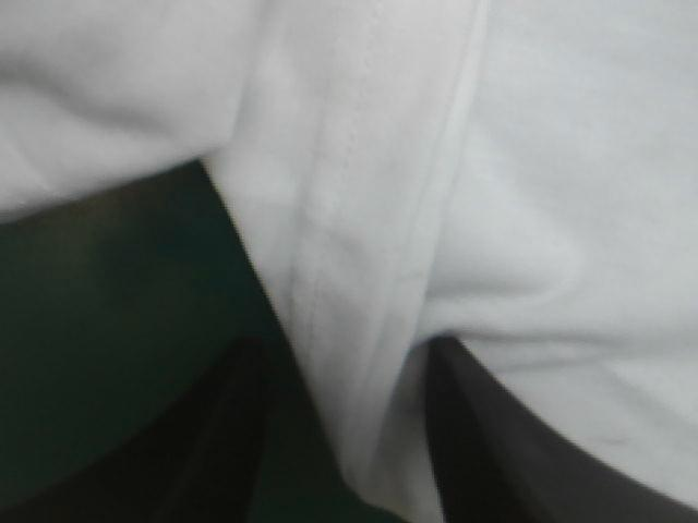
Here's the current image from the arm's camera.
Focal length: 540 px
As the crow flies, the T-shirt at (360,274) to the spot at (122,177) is 4.5 cm.
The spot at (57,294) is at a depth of 10.7 cm.
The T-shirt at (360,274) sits 10.1 cm from the camera.
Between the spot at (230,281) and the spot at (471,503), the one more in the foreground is the spot at (471,503).
